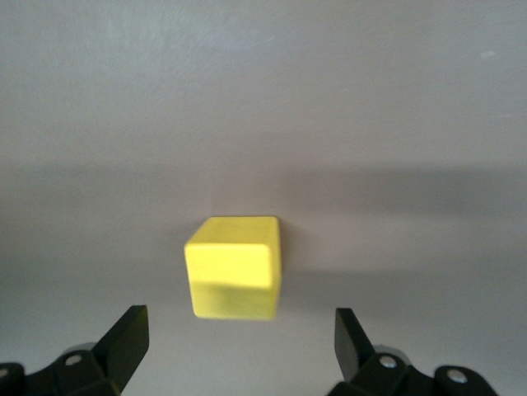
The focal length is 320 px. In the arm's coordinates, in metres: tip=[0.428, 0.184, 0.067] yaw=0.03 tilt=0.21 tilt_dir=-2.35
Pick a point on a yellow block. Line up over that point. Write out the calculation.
Yellow block: pixel (235, 268)
Spot straight below the gripper: (248, 302)
Offset right in the picture ≈ -0.006 m
Offset up in the picture ≈ 0.020 m
Picture right, in the arm's axes = (cos(yaw), sin(yaw)) = (cos(0.03), sin(0.03)) = (1.000, 0.030)
Picture up, in the arm's axes = (-sin(yaw), cos(yaw)) = (-0.030, 1.000)
Move = offset right × picture right + offset up × picture up = -0.006 × (1.000, 0.030) + 0.020 × (-0.030, 1.000) = (-0.007, 0.020) m
New position = tip + move = (0.428, 0.184) + (-0.007, 0.020) = (0.421, 0.204) m
Distance to move = √((-0.007)² + 0.020²) = 0.021 m
Lined up before moving (within 0.02 m)? 0.021 ≥ 0.02, so no
